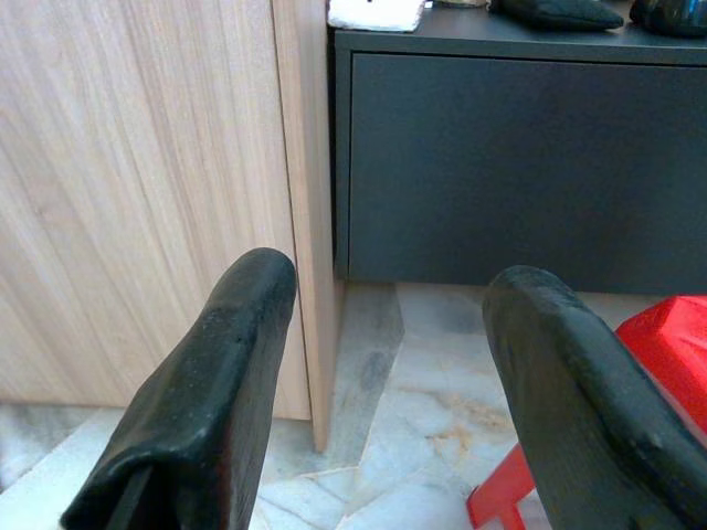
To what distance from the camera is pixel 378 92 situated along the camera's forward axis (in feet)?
1.63

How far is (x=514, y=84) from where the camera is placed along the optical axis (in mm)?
482

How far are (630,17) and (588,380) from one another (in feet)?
2.19

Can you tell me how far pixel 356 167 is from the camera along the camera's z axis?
0.56 m

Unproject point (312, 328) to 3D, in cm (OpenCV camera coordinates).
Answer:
(-4.9, 7.4, 50.7)

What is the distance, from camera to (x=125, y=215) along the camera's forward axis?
16.43 inches

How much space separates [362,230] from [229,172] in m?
0.27

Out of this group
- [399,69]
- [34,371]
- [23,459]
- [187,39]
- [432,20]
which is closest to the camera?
[187,39]

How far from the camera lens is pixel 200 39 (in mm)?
311

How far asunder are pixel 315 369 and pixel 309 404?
0.284 feet

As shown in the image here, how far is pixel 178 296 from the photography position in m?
0.48

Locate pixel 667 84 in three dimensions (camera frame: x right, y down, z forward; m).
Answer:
(0.329, -0.188, 0.474)

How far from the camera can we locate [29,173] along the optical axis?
39.4 cm

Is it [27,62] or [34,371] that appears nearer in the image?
[27,62]

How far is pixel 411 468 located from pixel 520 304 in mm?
676

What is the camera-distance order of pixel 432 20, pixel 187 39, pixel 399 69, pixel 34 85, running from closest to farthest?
pixel 187 39 → pixel 34 85 → pixel 399 69 → pixel 432 20

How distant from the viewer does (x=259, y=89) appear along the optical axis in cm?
33.3

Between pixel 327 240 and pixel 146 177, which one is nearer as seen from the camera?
pixel 146 177

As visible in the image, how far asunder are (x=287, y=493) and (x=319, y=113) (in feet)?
1.73

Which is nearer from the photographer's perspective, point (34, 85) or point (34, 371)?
point (34, 85)

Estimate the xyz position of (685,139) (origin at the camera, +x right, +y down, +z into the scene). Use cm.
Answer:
(37.6, -14.1, 51.2)

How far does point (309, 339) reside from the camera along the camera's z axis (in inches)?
20.46

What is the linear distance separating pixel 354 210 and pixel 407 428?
37.8cm
